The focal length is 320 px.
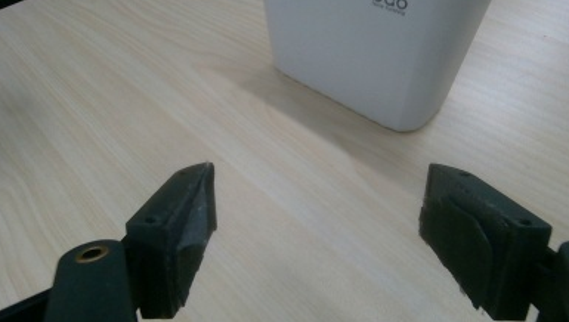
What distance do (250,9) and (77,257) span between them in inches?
13.51

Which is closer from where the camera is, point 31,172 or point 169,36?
point 31,172

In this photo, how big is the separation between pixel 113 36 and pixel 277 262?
0.30 metres

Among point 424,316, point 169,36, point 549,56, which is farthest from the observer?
point 169,36

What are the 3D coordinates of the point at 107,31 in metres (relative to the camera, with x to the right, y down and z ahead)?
(-0.190, -0.139, 0.345)

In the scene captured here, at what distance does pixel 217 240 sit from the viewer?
197mm

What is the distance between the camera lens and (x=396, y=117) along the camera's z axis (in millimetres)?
219

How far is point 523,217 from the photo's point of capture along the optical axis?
0.216 ft

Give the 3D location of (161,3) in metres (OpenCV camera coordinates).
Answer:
(-0.142, -0.182, 0.372)

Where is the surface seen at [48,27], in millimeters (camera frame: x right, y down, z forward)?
(-264, -149, 359)

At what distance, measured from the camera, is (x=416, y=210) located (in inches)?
7.80

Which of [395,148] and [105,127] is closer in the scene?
[395,148]

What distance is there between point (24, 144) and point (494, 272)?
0.32 metres

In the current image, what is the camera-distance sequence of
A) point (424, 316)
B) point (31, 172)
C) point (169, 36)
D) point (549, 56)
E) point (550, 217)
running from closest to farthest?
point (424, 316) < point (550, 217) < point (31, 172) < point (549, 56) < point (169, 36)

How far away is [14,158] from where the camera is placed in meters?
0.25

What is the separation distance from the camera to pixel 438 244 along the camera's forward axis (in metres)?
0.09

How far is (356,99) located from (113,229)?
187mm

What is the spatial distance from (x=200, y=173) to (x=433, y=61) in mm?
150

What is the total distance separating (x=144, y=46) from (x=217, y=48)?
0.08 m

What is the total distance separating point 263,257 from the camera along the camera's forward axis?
0.618 feet

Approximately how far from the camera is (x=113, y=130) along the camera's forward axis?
25.8 cm

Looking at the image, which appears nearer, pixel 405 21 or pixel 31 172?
pixel 405 21

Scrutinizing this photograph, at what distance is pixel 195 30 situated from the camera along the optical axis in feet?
1.10
